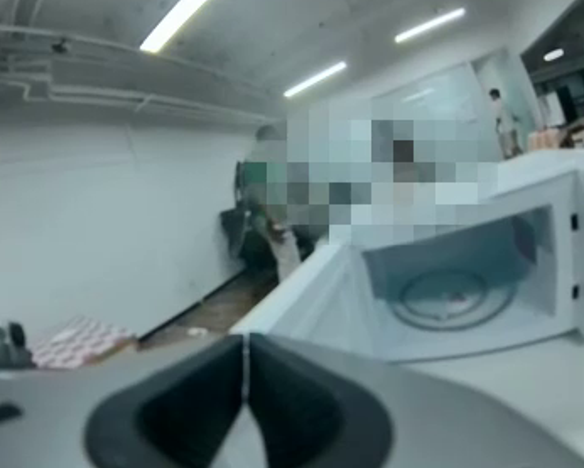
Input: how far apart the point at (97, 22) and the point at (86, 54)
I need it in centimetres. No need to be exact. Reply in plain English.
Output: Roughly 40 cm in a straight line.
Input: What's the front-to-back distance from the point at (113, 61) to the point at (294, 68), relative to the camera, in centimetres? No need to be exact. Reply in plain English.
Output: About 249 cm.
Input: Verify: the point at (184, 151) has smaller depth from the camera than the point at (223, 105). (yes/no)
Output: yes
